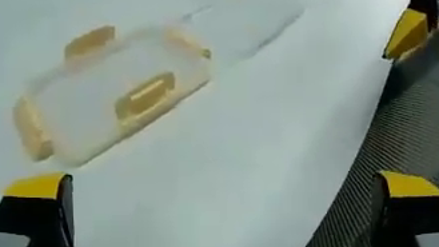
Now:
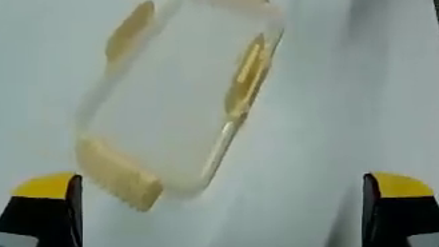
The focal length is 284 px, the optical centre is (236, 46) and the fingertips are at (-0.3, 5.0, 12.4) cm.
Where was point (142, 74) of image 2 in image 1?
[85, 75]
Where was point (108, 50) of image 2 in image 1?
[68, 48]
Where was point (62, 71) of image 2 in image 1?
[36, 53]
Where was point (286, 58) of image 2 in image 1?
[198, 103]
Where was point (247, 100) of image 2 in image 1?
[140, 118]
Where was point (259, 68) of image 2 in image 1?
[161, 99]
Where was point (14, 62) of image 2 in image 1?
[8, 35]
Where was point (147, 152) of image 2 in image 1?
[58, 125]
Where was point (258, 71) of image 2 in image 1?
[158, 101]
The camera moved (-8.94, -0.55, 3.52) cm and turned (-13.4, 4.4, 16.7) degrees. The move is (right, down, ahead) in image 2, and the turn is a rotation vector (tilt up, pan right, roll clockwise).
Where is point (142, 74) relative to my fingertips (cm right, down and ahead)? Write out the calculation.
Same point in image 1: (85, 75)
Lens distortion: too large to triangulate
Depth by eye: about 21.7 cm
Right of the camera: about -7.5 cm
Down from the camera: about 2.2 cm
Offset = (right, down, depth) - fingertips = (-7.5, 2.2, 21.7) - (-0.3, 5.0, 12.4) = (-7.2, -2.8, 9.3) cm
Between the fingers? no
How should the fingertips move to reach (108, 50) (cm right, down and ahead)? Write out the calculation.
Same point in image 1: (68, 48)
Lens distortion: too large to triangulate
Depth by eye: about 20.3 cm
Right of the camera: about -9.8 cm
Down from the camera: about 0.3 cm
Offset = (right, down, depth) - fingertips = (-9.8, 0.3, 20.3) - (-0.3, 5.0, 12.4) = (-9.5, -4.7, 7.9) cm
Between the fingers? no
